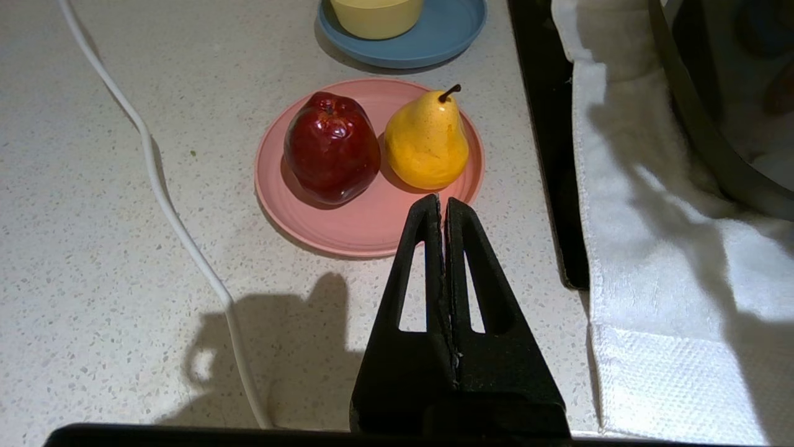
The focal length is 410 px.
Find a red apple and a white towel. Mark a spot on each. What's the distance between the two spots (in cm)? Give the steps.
Red apple: at (331, 154), depth ≈ 28.8 cm
White towel: at (657, 261), depth ≈ 31.5 cm
Gap across the image ≈ 26.3 cm
Depth gap = 31.5 - 28.8 = 2.7 cm
Total distance = √(gap across the image² + depth gap²) = √(26.3² + 2.7²) = 26.4 cm
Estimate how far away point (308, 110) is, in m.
0.28
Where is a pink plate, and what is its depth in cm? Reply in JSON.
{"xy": [323, 230], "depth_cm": 33.1}
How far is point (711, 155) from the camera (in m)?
0.32
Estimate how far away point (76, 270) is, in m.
0.32
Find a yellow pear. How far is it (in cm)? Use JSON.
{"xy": [426, 139], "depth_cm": 30.3}
